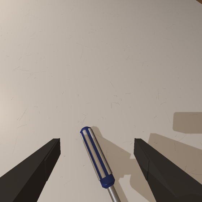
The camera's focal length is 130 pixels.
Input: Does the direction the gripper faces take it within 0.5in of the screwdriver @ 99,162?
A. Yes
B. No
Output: B.
